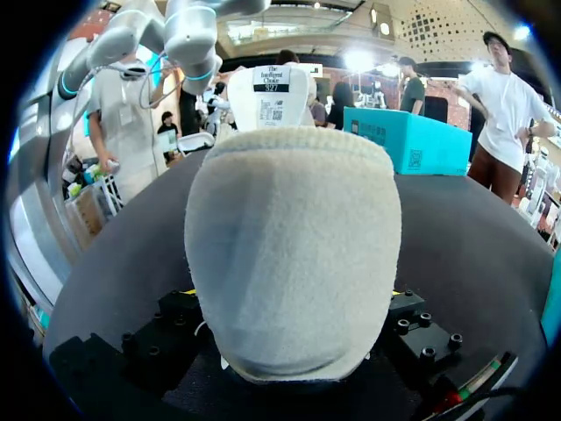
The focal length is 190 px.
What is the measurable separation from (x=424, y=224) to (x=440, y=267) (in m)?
0.076

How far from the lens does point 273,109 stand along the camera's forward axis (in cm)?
15.2

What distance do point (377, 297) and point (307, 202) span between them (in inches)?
1.53

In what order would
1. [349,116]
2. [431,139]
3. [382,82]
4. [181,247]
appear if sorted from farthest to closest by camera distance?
[382,82] > [349,116] > [431,139] > [181,247]

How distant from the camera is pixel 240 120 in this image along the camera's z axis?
148mm

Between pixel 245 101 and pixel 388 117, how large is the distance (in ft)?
1.171

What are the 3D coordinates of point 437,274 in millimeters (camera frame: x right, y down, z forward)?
(141, 57, 133)

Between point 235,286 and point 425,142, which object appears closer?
point 235,286

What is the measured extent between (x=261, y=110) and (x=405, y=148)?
31.9 centimetres

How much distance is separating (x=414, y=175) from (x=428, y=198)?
0.384 feet

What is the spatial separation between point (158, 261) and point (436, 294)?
28.4 centimetres

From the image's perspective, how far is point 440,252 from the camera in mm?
155

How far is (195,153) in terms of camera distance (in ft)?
2.334

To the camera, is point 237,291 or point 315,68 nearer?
point 237,291

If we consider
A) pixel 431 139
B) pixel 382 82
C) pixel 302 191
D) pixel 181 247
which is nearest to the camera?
pixel 302 191

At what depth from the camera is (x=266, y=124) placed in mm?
161

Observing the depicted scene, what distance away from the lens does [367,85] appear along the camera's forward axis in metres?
3.684

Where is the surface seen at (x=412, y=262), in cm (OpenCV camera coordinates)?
(11.8, 4.6, 15.1)

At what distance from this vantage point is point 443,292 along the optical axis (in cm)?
11.4

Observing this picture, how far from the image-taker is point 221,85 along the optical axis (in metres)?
2.317

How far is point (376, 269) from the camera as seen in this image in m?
0.050

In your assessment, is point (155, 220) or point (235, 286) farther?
point (155, 220)

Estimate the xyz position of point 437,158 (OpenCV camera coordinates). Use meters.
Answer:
(0.358, -0.142, 0.336)
